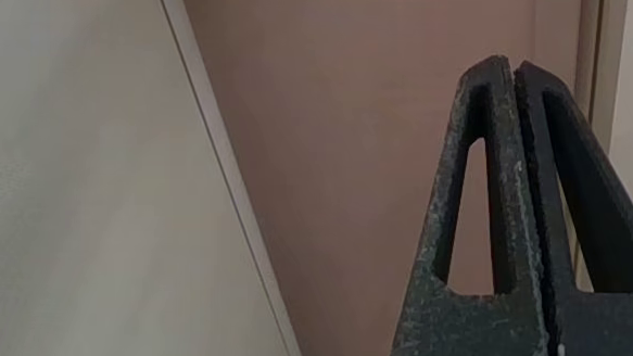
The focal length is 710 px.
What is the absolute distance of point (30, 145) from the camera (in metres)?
0.30

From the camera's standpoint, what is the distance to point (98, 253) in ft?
1.14

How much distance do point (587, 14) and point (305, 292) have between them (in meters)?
0.47

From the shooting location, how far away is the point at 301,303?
84.8cm

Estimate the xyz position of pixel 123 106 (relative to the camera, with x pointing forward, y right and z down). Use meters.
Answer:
(0.365, -0.091, -0.035)

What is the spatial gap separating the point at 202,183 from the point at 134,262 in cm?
8.7

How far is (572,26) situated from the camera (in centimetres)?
50.5

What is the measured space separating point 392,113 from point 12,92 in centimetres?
38.7

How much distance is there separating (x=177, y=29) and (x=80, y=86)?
10.1 centimetres

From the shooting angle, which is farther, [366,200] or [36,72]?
[366,200]

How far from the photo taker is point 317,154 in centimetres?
67.6

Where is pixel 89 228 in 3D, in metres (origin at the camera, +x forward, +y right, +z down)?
(0.340, -0.097, 0.021)

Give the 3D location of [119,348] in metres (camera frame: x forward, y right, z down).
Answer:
(0.364, -0.089, 0.080)

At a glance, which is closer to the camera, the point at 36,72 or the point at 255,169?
the point at 36,72

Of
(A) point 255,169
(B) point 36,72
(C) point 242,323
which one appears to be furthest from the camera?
(A) point 255,169

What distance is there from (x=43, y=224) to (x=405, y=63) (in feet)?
1.16

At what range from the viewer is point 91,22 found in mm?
339

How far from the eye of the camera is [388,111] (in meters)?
0.63

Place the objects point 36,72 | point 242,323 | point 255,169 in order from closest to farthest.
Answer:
point 36,72, point 242,323, point 255,169

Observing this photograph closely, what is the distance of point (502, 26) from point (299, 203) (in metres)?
0.28

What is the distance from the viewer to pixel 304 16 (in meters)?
0.57

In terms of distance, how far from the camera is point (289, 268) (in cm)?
80.1
